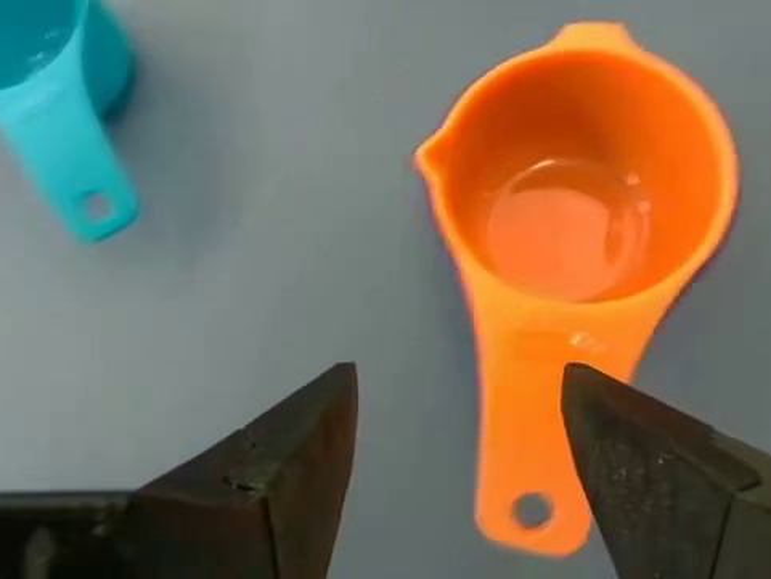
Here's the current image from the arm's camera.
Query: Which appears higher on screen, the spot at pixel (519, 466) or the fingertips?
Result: the fingertips
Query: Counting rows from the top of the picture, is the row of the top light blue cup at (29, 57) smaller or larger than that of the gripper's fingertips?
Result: smaller
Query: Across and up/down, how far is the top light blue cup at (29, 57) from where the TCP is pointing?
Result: left by 0.192 metres, then up by 0.078 metres
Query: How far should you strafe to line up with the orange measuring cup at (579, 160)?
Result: right by 0.046 metres
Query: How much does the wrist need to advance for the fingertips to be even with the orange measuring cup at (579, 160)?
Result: ~0.088 metres
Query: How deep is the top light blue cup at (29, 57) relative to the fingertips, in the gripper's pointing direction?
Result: ~0.169 metres
